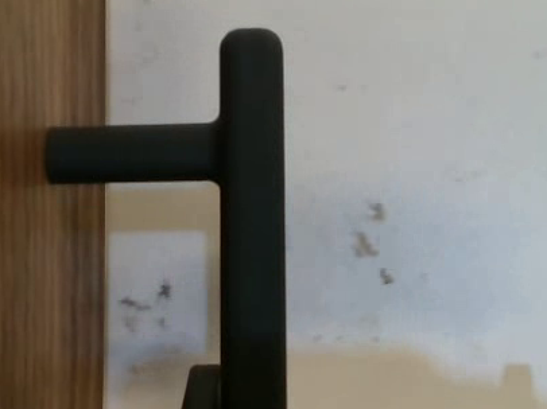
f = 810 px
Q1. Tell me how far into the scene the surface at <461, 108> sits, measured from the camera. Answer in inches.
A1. 10.1

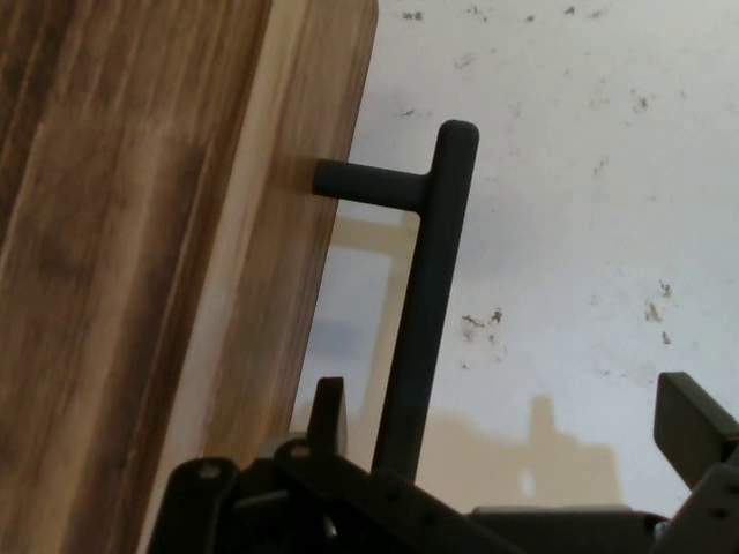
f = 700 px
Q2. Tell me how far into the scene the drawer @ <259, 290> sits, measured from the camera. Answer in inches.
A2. 8.3

